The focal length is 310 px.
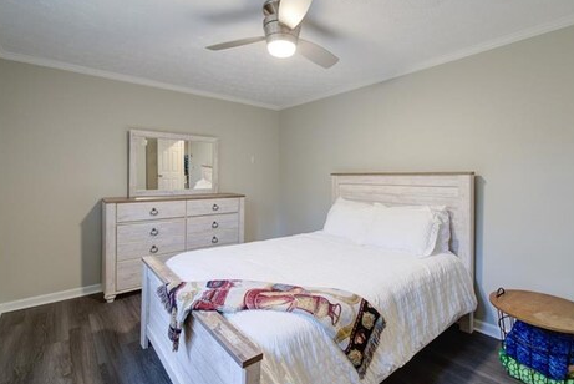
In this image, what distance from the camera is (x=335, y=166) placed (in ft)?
12.7

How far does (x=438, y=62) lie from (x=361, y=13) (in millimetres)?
1158

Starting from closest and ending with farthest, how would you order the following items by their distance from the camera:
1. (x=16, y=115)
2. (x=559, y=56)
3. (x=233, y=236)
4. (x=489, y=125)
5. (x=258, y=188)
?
(x=559, y=56) → (x=489, y=125) → (x=16, y=115) → (x=233, y=236) → (x=258, y=188)

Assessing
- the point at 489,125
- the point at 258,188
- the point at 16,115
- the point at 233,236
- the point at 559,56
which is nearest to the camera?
the point at 559,56

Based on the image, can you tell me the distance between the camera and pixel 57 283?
3.33 meters

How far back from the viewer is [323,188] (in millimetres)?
4058

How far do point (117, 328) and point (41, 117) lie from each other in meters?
2.09

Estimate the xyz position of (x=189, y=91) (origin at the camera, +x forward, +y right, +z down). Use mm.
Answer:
(3910, -1178, -1257)

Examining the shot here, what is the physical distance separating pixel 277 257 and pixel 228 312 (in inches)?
34.2

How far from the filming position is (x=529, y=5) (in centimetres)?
176

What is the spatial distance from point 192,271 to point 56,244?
2036 mm

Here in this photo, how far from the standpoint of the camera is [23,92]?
9.96 ft

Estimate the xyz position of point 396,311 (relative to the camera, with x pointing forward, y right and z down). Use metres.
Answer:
(1.79, 0.64, 0.67)

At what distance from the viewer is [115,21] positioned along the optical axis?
2207mm

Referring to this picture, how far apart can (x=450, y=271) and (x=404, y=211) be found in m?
0.59

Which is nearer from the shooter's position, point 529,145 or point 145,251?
point 529,145

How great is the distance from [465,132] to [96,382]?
3174mm

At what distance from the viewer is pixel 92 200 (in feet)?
11.3

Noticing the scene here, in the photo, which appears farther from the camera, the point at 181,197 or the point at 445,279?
the point at 181,197

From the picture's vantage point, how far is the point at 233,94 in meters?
4.08

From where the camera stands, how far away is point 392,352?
170 cm

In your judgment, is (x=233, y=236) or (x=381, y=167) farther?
(x=233, y=236)

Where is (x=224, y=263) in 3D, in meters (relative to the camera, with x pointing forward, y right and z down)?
(2.21, -0.41, 0.47)
